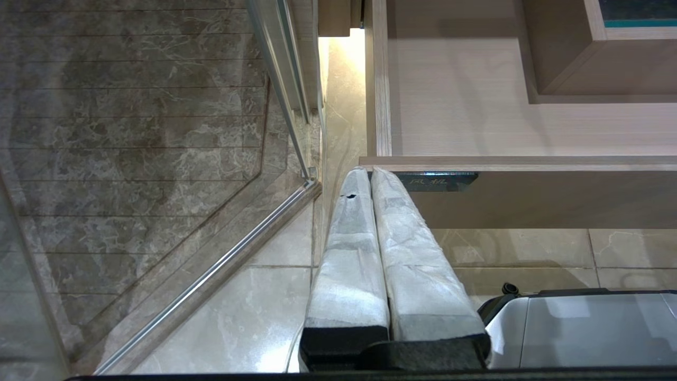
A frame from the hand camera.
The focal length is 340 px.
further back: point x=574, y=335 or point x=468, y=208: point x=574, y=335
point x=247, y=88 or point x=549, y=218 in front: point x=549, y=218
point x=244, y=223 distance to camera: 0.678 metres
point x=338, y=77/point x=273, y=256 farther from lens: point x=338, y=77
